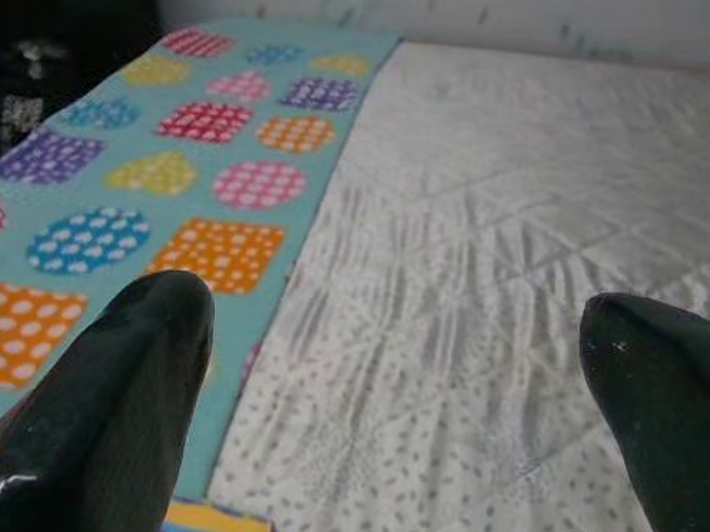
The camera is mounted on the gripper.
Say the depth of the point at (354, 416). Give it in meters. Approx. 0.497 m.
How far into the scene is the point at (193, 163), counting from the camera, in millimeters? Approx. 858 mm.
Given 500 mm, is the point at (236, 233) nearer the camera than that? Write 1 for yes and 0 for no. 0
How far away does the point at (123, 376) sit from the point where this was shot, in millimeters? Approx. 68 mm.
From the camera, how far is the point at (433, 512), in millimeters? Approx. 428 mm.
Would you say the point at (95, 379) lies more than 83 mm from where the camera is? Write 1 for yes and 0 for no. 0
